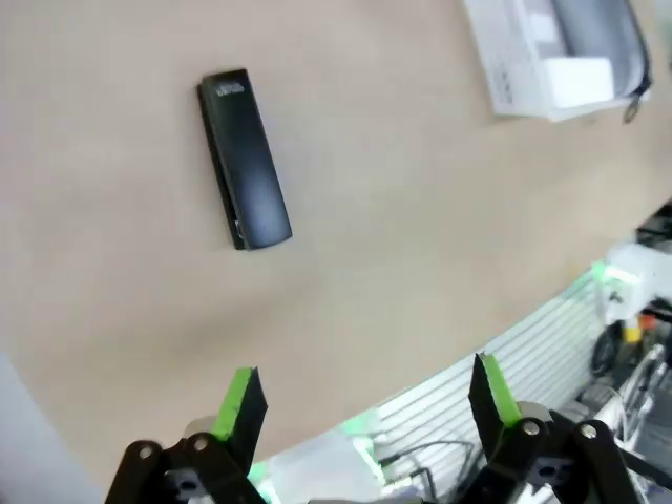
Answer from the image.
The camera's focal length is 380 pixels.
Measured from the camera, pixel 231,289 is 274 millimeters away.
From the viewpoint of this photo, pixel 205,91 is 209 millimeters away.
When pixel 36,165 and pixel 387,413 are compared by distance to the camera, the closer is pixel 36,165.
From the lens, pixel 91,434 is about 246 millimeters away.
